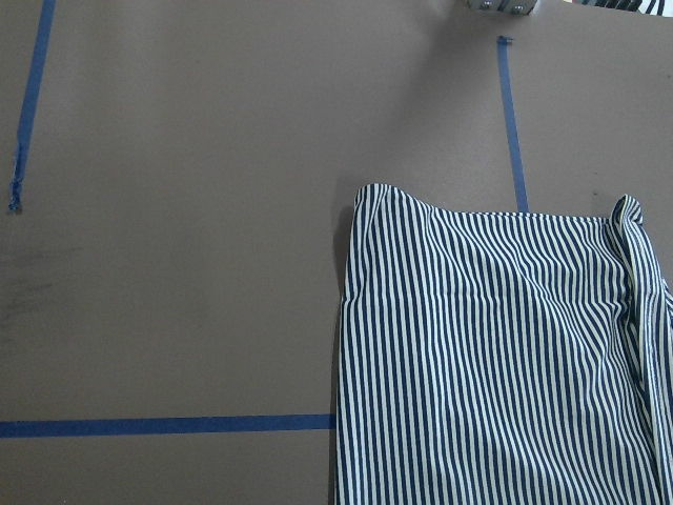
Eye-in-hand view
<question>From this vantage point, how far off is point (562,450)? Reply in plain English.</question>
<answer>Approximately 35.6cm.</answer>
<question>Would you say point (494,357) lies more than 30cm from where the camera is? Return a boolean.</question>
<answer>True</answer>
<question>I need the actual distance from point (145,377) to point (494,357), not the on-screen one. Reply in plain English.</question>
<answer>Approximately 25.2cm.</answer>
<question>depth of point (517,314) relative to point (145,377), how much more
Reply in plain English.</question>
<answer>Roughly 5.1cm.</answer>
